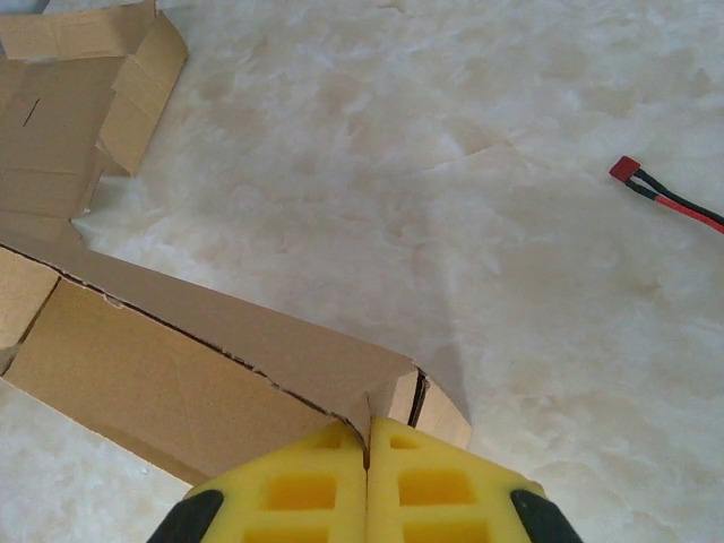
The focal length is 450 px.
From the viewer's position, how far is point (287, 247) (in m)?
0.331

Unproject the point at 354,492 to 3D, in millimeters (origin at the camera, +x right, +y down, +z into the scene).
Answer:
(-1, 31, 64)

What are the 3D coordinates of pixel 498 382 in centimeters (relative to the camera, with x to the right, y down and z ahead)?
(7.7, 6.1, 25.3)

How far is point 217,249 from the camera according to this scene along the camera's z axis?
35.1cm

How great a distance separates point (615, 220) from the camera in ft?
0.867

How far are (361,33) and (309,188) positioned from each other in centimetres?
15.6

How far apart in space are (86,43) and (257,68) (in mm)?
242

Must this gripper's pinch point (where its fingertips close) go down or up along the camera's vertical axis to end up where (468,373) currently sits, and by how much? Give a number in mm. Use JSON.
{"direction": "down", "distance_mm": 22}

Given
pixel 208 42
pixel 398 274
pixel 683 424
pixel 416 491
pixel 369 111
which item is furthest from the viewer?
pixel 208 42

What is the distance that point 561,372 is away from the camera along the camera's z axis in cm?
24.4

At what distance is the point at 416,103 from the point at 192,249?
0.693ft

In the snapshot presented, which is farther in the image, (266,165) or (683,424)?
(266,165)

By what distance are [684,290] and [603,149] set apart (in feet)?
0.329

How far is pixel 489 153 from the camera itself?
12.07 inches

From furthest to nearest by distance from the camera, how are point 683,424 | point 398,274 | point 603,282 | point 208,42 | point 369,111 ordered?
point 208,42
point 369,111
point 398,274
point 603,282
point 683,424

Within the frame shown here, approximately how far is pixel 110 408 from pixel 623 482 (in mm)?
234

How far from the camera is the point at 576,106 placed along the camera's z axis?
298mm

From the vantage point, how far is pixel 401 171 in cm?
32.4

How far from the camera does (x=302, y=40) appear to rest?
1.337ft

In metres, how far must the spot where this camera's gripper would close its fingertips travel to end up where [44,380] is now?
0.132

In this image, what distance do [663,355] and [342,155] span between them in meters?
0.248

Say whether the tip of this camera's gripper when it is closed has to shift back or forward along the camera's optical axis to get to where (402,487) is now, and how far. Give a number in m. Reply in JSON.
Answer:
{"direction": "back", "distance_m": 0.024}

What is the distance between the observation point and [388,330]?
0.930ft

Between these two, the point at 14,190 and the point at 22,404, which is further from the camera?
the point at 14,190

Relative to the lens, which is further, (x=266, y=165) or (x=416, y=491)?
(x=266, y=165)

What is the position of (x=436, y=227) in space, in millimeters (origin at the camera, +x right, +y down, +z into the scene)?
(49, -32, 299)

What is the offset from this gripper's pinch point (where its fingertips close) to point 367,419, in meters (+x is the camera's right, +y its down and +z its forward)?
(0.000, -0.008, -0.008)
